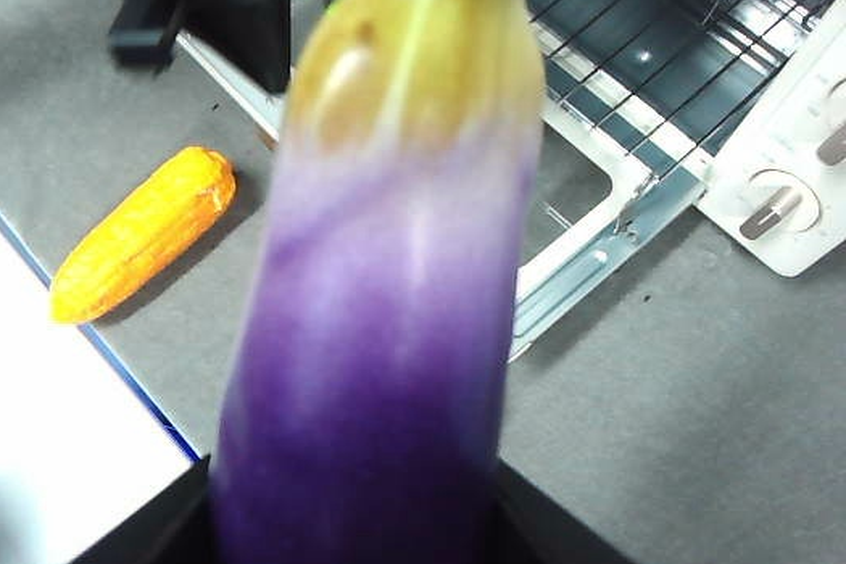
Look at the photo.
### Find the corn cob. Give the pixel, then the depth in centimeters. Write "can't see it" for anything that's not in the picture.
column 145, row 232, 42.4cm

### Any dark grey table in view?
yes

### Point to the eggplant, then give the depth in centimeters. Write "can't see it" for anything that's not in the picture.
column 379, row 335, 8.4cm

